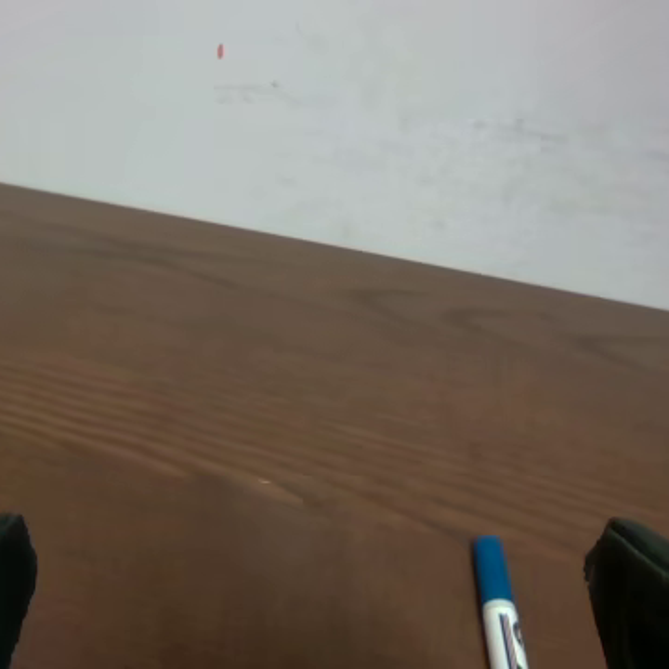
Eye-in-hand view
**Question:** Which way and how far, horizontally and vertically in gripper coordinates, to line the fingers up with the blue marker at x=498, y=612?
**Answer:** Move 0.085 metres right and 0.153 metres down.

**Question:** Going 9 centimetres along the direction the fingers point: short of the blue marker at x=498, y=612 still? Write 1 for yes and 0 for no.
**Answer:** 1

